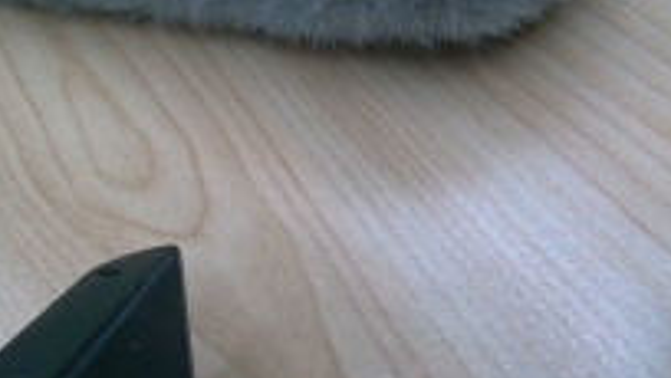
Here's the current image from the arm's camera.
**Question:** Which sits in front relative to the camera, the spot at column 294, row 139 or the spot at column 383, row 336?
**Answer:** spot at column 383, row 336

**Question:** Between the spot at column 143, row 70 and the spot at column 580, row 202, which is at greater depth?
**Answer:** spot at column 143, row 70

**Question:** Distance of the spot at column 175, row 18 relative to the spot at column 610, row 294 in cm?
**Answer:** 9.0

**Question:** What's the distance to the spot at column 175, row 18 from the camera position in cm?
**Answer:** 13.6

**Question:** Guess how far the spot at column 425, row 281 is from the lens. (Unit: cm)
**Answer:** 10.9

**Question:** Is the spot at column 610, row 294 more distant from the camera than 7 centimeters? Reply YES or NO.
**Answer:** YES

**Question:** Please compute the straight-line distance between the spot at column 425, row 281 and the spot at column 580, row 202. (Unit: cm)
**Answer:** 2.9

**Question:** Measure the straight-line distance from the spot at column 294, row 139 to the spot at column 143, row 70. (Unit: cm)
**Answer:** 3.3

